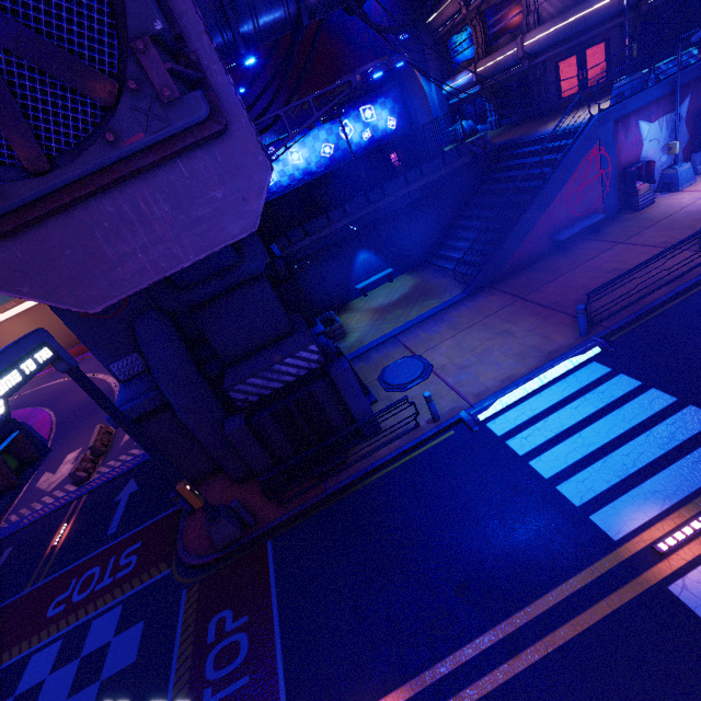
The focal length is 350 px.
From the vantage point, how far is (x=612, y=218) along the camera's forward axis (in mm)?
16875

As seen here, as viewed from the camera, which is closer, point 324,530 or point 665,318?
point 324,530

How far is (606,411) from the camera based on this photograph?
8883mm

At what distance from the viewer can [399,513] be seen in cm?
889

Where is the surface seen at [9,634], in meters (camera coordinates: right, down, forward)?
(-10.59, 8.82, 10.88)

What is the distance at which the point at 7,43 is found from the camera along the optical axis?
156 inches

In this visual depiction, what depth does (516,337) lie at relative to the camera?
12.4 meters

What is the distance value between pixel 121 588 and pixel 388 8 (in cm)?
3908

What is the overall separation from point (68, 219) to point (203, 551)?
9225 millimetres

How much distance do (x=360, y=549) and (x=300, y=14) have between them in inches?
476

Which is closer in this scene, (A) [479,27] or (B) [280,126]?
(B) [280,126]

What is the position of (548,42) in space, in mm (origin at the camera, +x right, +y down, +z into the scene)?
(11581, -18061, 20531)

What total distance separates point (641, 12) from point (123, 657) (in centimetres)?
3511

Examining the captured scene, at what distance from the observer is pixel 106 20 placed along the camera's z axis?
4.36 meters

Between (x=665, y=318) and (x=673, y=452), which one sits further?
(x=665, y=318)

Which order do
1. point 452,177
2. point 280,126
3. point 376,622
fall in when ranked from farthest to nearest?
point 280,126, point 452,177, point 376,622

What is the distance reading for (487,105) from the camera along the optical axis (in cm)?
2753

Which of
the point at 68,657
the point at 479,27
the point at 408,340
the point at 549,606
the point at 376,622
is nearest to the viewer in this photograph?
the point at 549,606

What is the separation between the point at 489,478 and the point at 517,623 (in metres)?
3.03

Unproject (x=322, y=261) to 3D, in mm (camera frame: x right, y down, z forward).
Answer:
(-1614, -5157, 20250)

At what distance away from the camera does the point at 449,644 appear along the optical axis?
6344 mm

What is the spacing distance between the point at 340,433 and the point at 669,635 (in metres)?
7.26

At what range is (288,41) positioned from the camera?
2173cm
